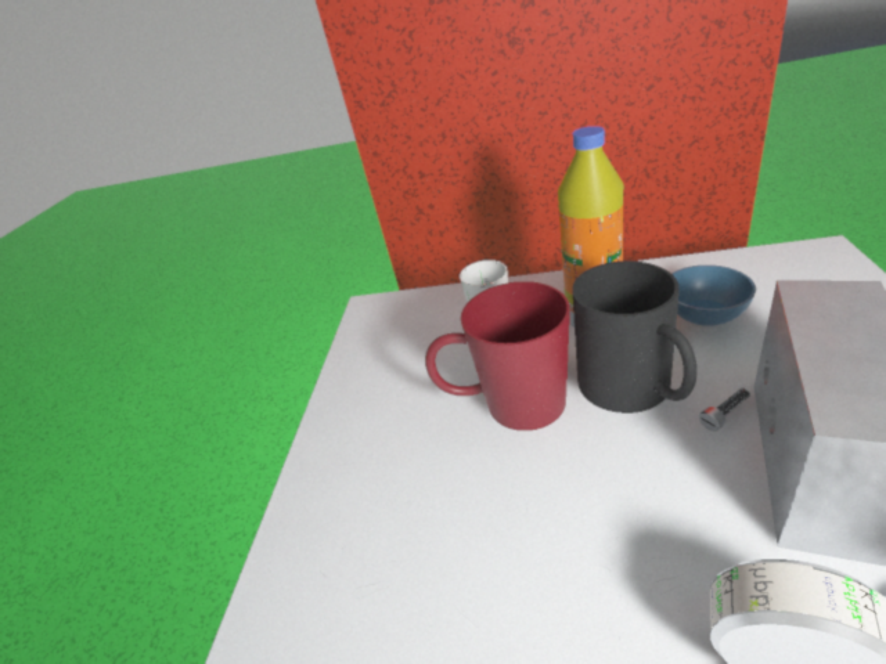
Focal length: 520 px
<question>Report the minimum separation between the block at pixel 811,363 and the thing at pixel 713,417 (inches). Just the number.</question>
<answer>0.2</answer>
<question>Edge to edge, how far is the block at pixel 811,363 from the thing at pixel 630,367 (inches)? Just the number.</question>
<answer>2.1</answer>
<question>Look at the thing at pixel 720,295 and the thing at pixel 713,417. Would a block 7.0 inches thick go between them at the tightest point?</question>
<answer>No</answer>
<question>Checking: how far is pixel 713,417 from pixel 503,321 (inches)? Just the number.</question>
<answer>7.8</answer>
